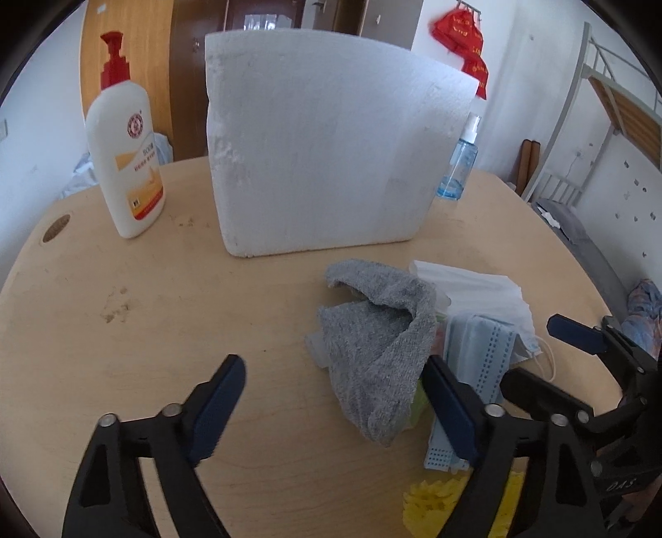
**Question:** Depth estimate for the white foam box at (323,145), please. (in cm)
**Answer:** 13

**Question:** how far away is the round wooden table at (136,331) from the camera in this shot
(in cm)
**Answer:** 13

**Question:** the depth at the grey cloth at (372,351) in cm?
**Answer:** 11

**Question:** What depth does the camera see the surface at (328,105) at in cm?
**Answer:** 11

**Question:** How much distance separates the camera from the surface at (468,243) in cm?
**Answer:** 25

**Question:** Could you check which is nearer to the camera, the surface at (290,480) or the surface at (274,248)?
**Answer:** surface at (290,480)

